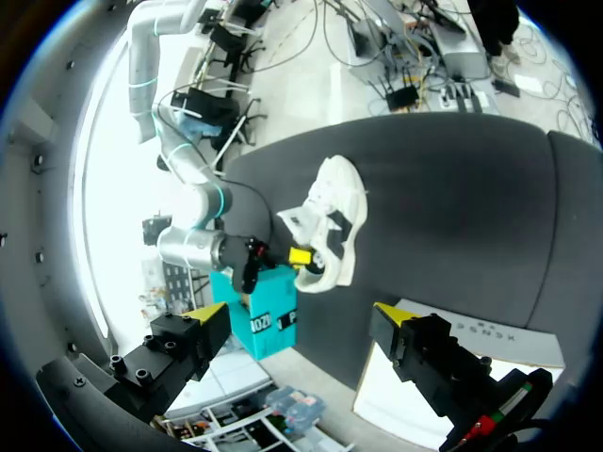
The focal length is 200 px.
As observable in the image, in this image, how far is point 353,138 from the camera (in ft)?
1.294

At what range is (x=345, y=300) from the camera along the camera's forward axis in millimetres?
450

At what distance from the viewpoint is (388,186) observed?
0.350 m

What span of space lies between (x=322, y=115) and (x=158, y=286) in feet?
10.104

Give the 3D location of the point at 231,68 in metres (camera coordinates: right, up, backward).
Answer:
(-1.393, 3.178, -2.699)

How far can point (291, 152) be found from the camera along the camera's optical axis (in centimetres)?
55.5

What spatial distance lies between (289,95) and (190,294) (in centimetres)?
297.5

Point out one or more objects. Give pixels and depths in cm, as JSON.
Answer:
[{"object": "shoe", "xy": [331, 217], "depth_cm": 38.8}]

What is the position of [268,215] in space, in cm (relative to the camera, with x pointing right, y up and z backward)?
(-11.9, 5.6, -66.8)

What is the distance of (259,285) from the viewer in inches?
19.32

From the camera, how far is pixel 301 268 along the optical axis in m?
0.424

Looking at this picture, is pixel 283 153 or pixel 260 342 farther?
pixel 283 153

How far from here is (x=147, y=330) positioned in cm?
242.2

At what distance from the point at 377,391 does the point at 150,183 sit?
334.7cm

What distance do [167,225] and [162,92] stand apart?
2.261 meters

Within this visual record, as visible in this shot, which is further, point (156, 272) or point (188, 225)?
point (156, 272)

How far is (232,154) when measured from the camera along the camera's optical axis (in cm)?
270.9
